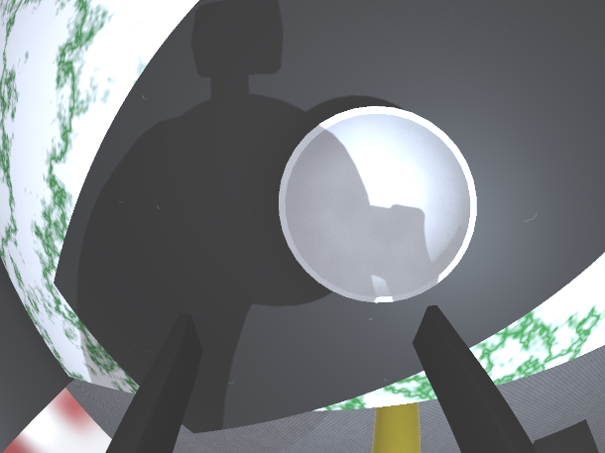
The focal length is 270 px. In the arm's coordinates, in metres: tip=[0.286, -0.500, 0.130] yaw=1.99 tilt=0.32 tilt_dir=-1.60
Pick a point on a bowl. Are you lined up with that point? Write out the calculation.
Bowl: at (377, 204)
Going straight down, the gripper lands at: (327, 283)
Gap right in the image ≈ 0.020 m
Gap up in the image ≈ 0.034 m
Image right, in the arm's axes = (cos(yaw), sin(yaw)) = (cos(1.99), sin(1.99)) = (-0.407, 0.913)
Image up, in the arm's axes = (-sin(yaw), cos(yaw)) = (-0.913, -0.407)
Move = gap right · image right + gap up · image up = 0.020 · (-0.407, 0.913) + 0.034 · (-0.913, -0.407) = (-0.039, 0.004) m
Goal = tip + move = (0.286, -0.500) + (-0.039, 0.004) = (0.247, -0.496) m
Distance to move = √((-0.039)² + 0.004²) = 0.039 m
Lined up (within 0.02 m)? 0.039 ≥ 0.02, so no
